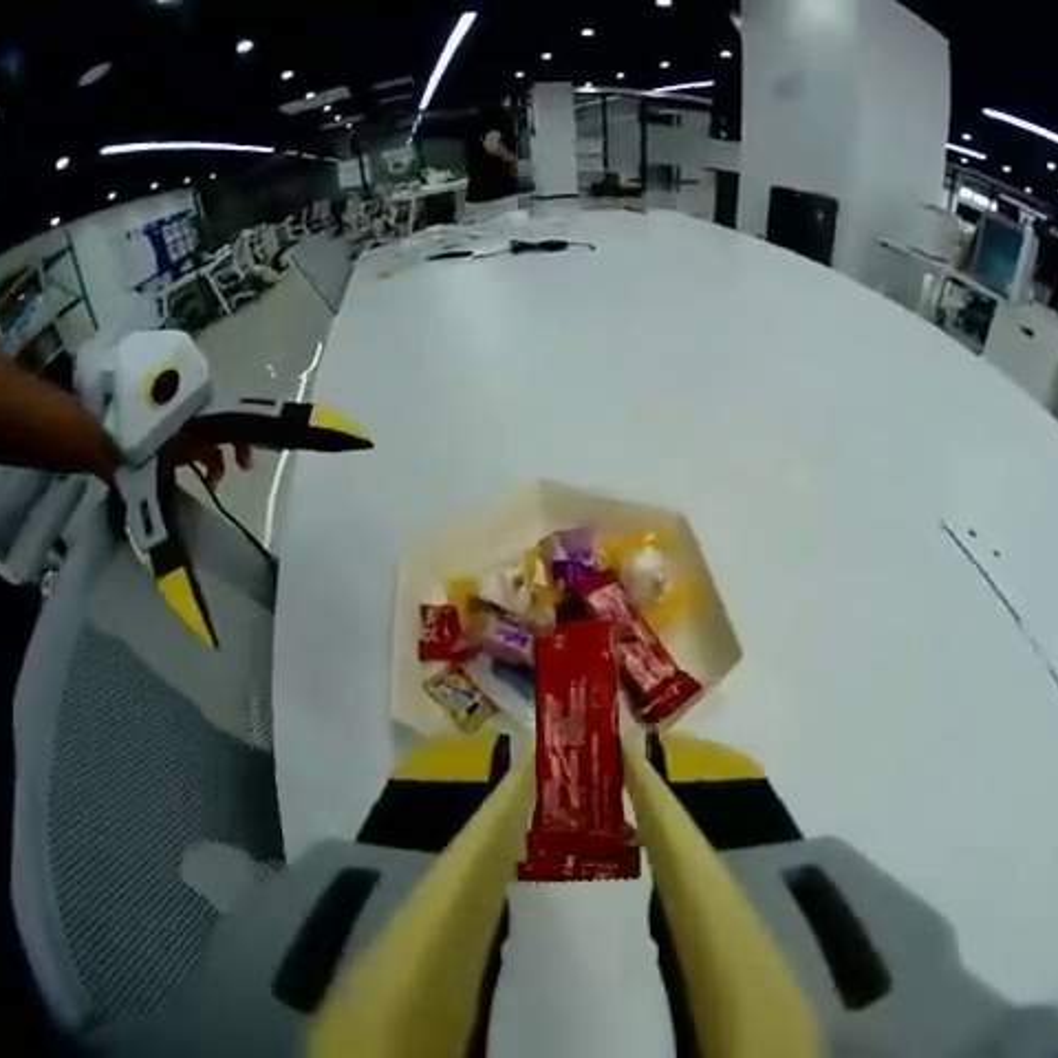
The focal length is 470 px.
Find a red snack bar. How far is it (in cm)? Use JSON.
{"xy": [660, 688], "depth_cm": 24.6}
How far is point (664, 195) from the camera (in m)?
4.281
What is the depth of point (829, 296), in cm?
77.6
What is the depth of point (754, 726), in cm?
24.5
